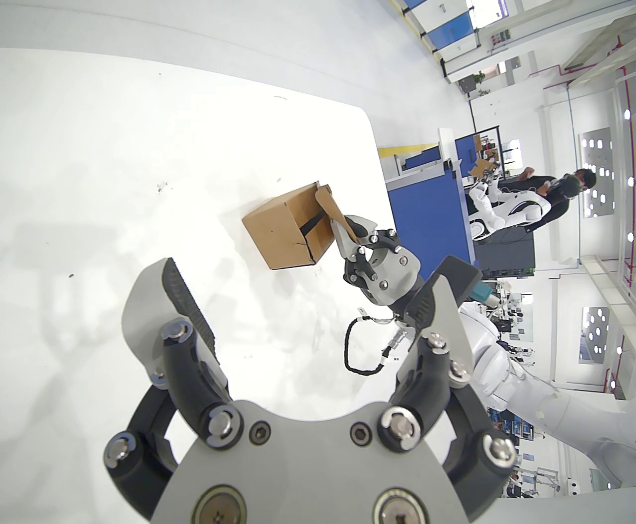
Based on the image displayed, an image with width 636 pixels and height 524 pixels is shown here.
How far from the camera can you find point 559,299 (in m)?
5.210

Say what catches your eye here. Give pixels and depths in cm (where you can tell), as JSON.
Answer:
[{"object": "carton", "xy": [287, 232], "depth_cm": 28.2}, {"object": "black cable", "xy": [347, 347]}, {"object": "worktop", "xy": [149, 124], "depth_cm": 23.5}]

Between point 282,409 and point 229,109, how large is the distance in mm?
423

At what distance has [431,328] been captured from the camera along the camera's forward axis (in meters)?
0.088

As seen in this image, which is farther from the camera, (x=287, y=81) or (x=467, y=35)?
(x=467, y=35)

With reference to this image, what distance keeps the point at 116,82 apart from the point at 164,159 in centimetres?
8.0

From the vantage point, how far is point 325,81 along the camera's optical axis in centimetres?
179.3

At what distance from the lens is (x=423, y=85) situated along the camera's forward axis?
3948 mm

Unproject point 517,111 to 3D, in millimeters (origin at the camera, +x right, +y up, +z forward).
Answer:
(4694, 3532, 4947)

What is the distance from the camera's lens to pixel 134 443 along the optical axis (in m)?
0.065

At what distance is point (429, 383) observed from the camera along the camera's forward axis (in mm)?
72

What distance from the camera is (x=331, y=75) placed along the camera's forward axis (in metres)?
1.862

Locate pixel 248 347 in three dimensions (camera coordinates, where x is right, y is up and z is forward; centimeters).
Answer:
(-7.9, -10.2, 30.4)

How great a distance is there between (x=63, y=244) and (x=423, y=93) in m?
5.202

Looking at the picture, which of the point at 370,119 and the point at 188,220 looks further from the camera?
the point at 370,119

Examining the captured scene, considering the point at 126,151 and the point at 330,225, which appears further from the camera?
the point at 330,225

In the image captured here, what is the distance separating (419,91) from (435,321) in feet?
16.603

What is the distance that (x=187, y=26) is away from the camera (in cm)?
97.8
